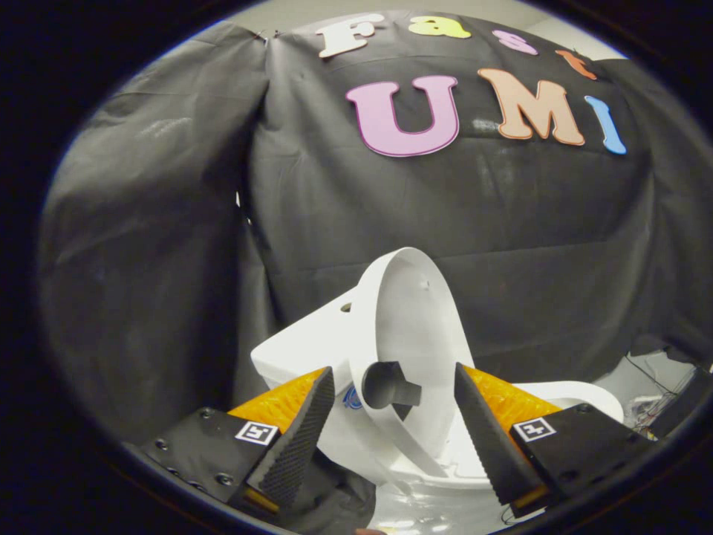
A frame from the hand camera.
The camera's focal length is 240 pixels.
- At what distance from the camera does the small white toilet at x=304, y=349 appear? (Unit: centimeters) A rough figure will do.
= 26
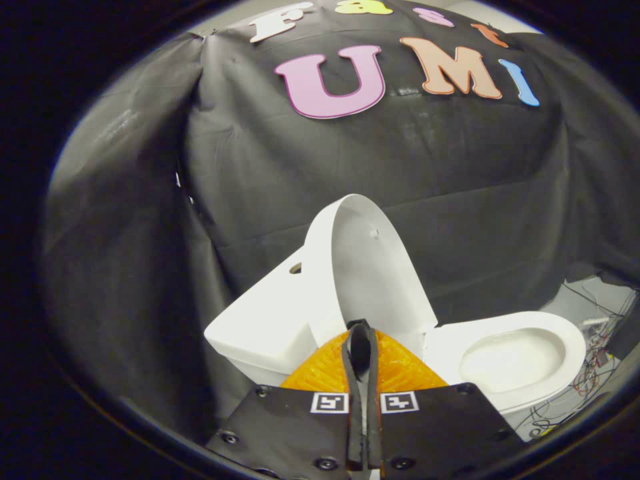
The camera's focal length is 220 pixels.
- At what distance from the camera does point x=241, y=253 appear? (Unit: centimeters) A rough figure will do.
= 58
